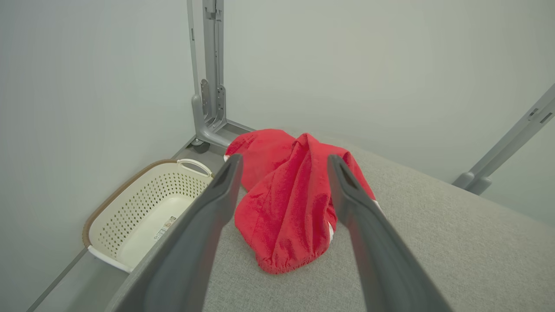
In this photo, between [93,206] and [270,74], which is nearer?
[93,206]

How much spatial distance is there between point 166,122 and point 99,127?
20.7 centimetres

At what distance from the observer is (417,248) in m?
0.295

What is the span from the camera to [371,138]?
0.665m

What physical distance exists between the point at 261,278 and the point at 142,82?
513mm

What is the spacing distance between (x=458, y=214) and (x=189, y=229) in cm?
45.2

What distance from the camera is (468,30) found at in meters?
0.454

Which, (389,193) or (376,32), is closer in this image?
(389,193)

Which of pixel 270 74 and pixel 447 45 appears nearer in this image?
pixel 447 45

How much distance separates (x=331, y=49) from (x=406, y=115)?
0.925 feet

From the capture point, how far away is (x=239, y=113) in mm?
796

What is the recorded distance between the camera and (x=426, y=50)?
0.501 metres

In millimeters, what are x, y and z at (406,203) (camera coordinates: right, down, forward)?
(217, 92, 357)

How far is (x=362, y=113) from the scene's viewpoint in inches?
25.00

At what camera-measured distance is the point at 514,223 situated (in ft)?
1.159

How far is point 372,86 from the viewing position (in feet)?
1.921

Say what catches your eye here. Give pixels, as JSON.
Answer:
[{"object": "garment", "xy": [285, 204]}, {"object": "basket", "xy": [143, 212]}]

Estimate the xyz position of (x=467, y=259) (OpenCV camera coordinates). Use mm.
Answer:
(270, 159, 292)
